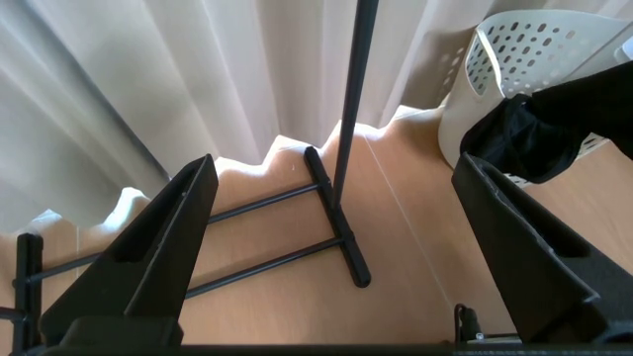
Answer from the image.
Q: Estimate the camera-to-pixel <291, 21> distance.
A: 60.3 centimeters
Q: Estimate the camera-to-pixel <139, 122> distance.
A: 61.9 centimeters
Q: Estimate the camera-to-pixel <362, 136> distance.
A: 102.4 centimeters
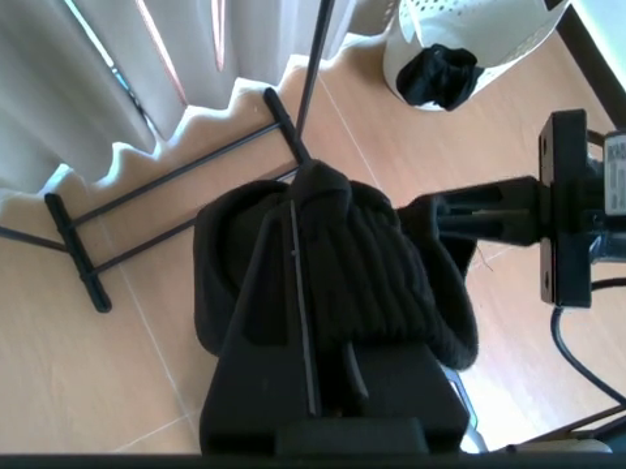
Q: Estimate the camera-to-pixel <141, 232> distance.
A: 130.9 centimeters
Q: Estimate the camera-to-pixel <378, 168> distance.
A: 142.7 centimeters
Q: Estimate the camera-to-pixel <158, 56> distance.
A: 99.7 centimeters
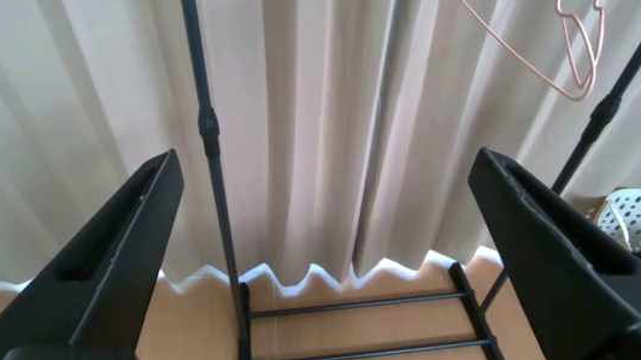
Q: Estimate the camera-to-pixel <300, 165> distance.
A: 105.4 centimeters
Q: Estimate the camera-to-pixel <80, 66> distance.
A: 79.0 centimeters
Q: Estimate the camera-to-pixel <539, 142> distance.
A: 117.8 centimeters
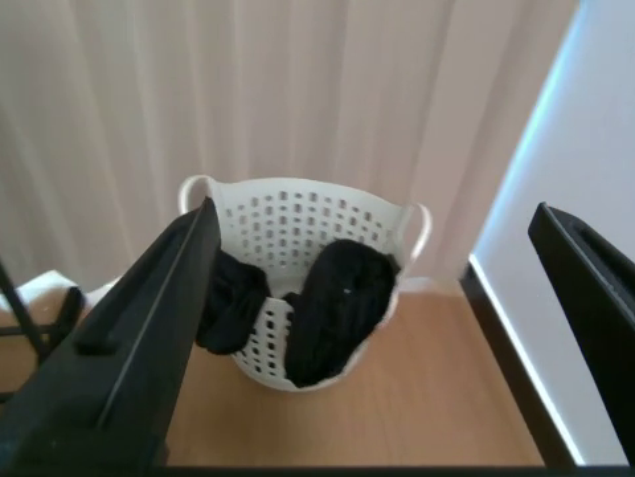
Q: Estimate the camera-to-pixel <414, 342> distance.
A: 107.9 centimeters
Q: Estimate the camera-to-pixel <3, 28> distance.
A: 69.9 centimeters
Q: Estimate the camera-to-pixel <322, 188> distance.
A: 100.2 centimeters
